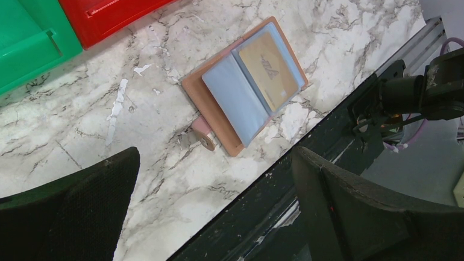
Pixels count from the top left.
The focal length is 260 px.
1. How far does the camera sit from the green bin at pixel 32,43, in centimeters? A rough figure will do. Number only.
17
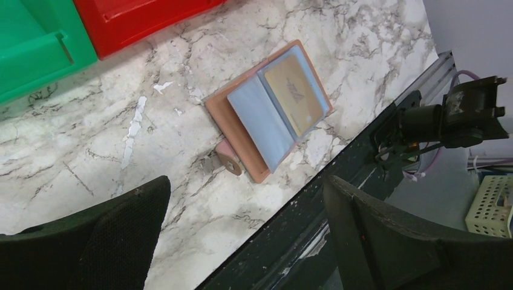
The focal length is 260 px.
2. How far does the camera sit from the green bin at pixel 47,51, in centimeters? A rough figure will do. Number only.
15
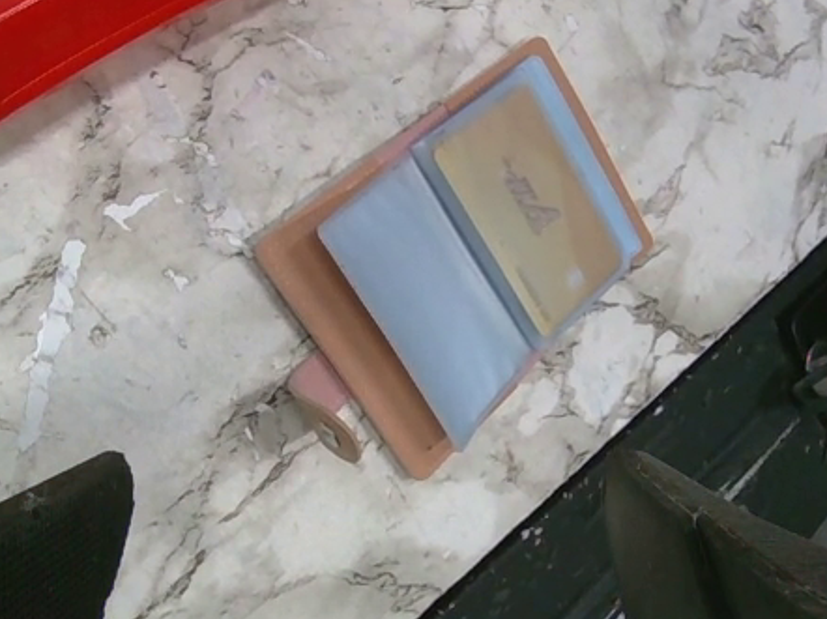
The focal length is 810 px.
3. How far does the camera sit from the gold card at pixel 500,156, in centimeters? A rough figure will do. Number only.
31
